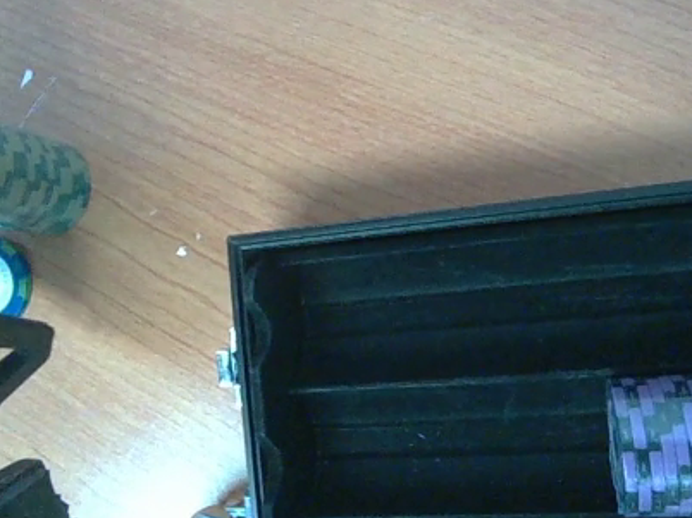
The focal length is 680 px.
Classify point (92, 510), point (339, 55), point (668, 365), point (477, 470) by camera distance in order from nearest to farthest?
point (668, 365)
point (477, 470)
point (339, 55)
point (92, 510)

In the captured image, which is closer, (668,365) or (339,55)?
(668,365)

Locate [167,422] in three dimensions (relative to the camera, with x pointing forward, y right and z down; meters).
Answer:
(0.269, -0.070, 0.064)

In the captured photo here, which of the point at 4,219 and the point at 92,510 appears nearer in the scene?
the point at 4,219

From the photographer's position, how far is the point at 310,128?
0.254m

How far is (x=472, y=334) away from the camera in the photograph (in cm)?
22.6

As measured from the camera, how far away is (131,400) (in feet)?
0.900

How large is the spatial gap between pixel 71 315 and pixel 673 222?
0.759 feet

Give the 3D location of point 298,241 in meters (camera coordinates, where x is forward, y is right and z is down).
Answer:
(0.219, -0.015, -0.006)

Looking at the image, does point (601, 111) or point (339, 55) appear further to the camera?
point (339, 55)

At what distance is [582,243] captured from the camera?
21.2cm

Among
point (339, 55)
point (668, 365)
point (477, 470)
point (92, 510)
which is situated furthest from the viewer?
point (92, 510)

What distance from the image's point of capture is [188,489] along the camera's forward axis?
266 mm

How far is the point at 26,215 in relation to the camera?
25.8 centimetres

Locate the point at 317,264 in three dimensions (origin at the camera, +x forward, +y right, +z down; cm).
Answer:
(23.4, -1.0, 0.2)

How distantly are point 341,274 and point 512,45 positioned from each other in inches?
3.93

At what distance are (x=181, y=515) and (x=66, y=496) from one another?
53mm

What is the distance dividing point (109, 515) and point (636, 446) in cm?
20.7

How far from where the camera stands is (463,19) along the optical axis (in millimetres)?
238

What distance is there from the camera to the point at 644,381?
0.192 m

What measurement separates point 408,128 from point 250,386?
0.106 m

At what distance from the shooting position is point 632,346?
212 millimetres

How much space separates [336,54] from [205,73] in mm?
54
